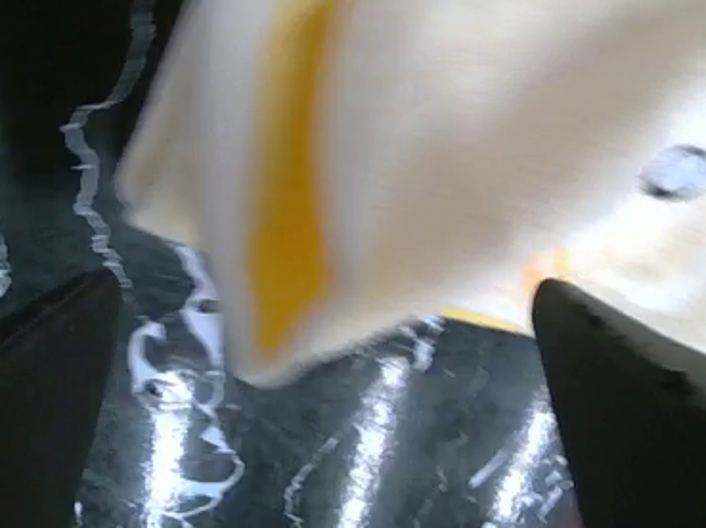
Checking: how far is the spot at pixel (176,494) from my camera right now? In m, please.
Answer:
0.233 m
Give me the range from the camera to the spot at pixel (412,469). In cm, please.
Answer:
26.3 cm
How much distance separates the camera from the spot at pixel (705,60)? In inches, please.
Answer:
6.9 in
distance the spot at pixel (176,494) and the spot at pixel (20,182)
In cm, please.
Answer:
11.5 cm
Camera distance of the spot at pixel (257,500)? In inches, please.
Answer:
9.7 in
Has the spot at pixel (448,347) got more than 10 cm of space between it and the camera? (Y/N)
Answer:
Y
